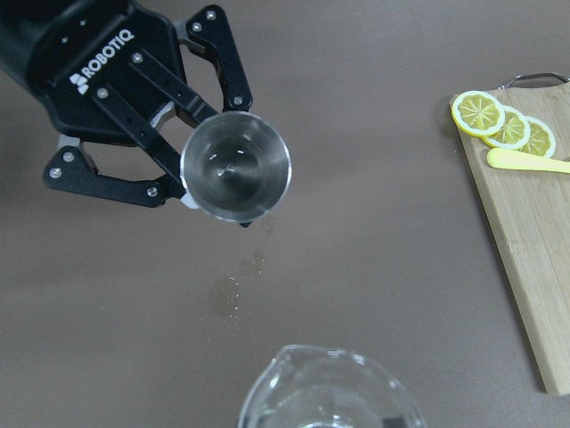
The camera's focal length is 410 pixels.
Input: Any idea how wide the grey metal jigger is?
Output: about 0.047 metres
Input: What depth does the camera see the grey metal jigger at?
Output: about 0.203 metres
